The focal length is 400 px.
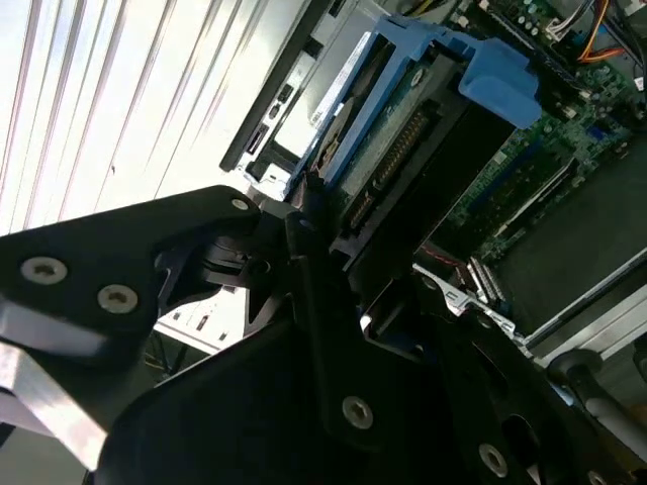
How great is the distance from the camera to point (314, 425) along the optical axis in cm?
6.6

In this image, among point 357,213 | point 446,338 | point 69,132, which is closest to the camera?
point 446,338

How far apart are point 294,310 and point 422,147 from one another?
6.2cm

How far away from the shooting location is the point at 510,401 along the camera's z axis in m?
0.094

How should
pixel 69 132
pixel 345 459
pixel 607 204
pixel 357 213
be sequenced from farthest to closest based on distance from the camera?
pixel 69 132 > pixel 607 204 > pixel 357 213 > pixel 345 459

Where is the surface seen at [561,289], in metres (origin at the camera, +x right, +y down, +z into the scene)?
(0.238, 0.048, 0.394)

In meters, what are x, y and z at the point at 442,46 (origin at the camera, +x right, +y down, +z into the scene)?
(0.035, -0.057, 0.117)

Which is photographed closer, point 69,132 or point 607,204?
point 607,204

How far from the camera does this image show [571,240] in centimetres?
42.5

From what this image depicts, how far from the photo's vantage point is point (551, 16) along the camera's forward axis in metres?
0.376

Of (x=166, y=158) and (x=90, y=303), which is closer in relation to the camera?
(x=90, y=303)

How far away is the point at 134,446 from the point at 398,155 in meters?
0.097

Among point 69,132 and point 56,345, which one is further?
point 69,132

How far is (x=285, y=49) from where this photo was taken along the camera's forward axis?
265mm

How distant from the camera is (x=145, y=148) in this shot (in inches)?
19.22

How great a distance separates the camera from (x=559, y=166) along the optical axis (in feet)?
1.278

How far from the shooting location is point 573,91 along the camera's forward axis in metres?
0.403

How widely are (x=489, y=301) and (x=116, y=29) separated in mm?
480

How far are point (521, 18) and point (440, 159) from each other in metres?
0.353

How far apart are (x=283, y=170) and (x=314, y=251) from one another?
0.708 ft

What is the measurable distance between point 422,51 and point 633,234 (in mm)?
347

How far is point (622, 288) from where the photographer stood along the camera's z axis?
0.349 m

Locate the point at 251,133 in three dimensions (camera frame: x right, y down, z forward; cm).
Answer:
(-5.2, -7.9, 29.8)
